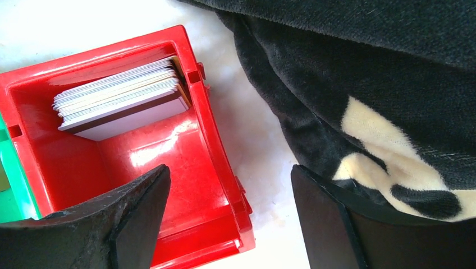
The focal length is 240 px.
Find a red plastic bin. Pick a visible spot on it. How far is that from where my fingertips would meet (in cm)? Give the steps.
Where the fingertips would meet: at (231, 169), depth ≈ 14.9 cm
Red plastic bin: at (76, 167), depth ≈ 17.9 cm
Ahead = object depth - fingertip depth = 17.9 - 14.9 = 3.0 cm
Right of the fingertips ≈ -11.7 cm
Down from the fingertips ≈ 0.3 cm
Distance = √(ahead² + right² + down²) = √(3.0² + (-11.7)² + 0.3²) = 12.1 cm
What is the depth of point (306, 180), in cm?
11.8
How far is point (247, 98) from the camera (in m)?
0.23
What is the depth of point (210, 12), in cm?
22.7
